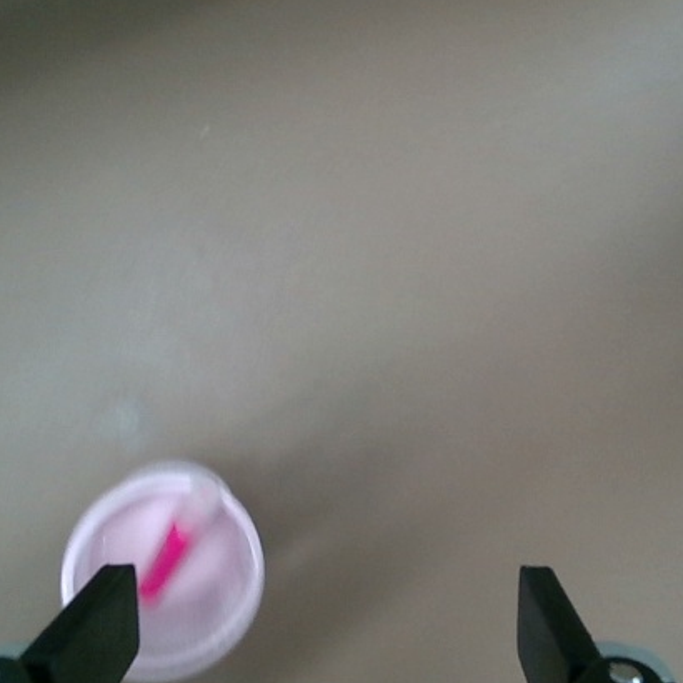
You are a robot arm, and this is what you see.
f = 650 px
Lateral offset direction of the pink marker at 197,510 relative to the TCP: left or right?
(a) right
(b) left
(b) left
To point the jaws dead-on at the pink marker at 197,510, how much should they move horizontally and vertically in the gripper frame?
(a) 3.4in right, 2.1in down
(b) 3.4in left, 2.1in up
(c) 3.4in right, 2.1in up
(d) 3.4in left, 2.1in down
(d) 3.4in left, 2.1in down
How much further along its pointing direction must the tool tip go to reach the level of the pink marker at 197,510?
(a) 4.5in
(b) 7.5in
(b) 7.5in
